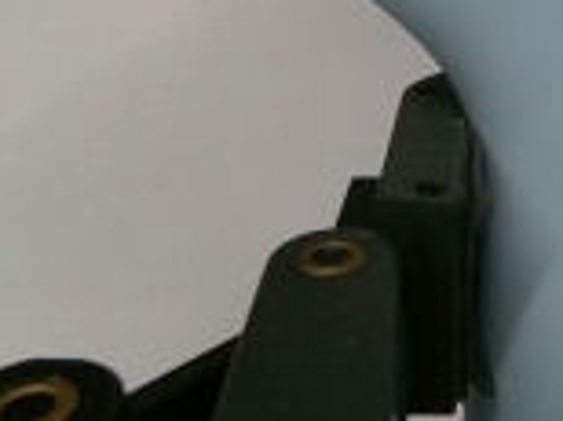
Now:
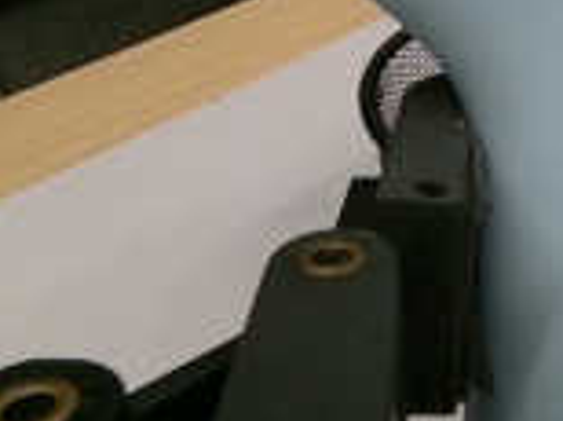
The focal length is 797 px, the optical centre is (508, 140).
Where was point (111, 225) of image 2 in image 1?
out of view
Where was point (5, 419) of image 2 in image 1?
on the gripper
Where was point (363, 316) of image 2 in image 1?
on the gripper
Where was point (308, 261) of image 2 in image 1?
on the gripper
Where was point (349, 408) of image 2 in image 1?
on the gripper
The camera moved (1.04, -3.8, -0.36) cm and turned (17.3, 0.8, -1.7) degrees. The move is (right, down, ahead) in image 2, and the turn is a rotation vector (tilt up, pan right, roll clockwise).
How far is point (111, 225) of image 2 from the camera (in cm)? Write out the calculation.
Same point in image 1: out of view, so can't triangulate
Depth by eye ≈ 33.2 cm
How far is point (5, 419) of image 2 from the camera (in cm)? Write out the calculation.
Same point in image 1: it moves with the camera, so can't triangulate
Depth by eye ≈ 5.9 cm
